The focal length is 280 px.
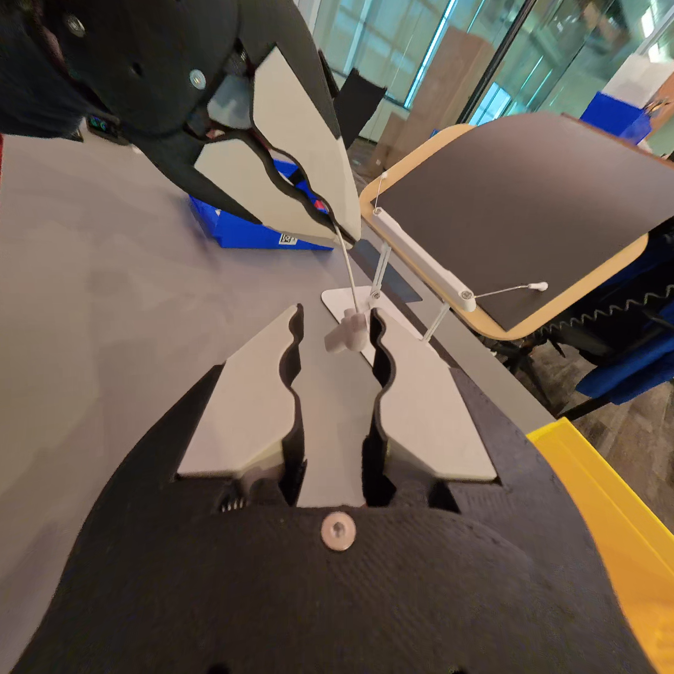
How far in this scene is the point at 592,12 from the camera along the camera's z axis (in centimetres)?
322.7

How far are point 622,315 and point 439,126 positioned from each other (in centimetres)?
304.3

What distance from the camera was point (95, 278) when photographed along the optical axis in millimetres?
368

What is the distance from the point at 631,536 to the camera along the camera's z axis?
33.6cm

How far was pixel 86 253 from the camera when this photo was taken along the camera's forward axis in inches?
15.27

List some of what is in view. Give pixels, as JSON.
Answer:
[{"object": "blue bin", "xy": [251, 230]}]

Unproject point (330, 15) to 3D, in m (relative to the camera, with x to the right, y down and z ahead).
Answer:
(-0.090, -4.441, 3.908)

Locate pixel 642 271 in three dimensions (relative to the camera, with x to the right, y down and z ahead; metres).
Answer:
(1.604, -0.342, 1.486)

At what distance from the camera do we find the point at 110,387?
0.289m

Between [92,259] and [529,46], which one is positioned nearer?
[92,259]

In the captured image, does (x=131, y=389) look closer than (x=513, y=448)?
No

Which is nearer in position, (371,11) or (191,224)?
(191,224)

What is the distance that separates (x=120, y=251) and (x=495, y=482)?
52.3cm

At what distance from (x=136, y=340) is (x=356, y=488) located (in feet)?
1.009

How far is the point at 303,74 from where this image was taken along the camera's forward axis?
0.121m

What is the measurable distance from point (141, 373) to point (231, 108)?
283 mm

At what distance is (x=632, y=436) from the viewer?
2072 mm

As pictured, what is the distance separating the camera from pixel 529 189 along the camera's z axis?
1.303 feet
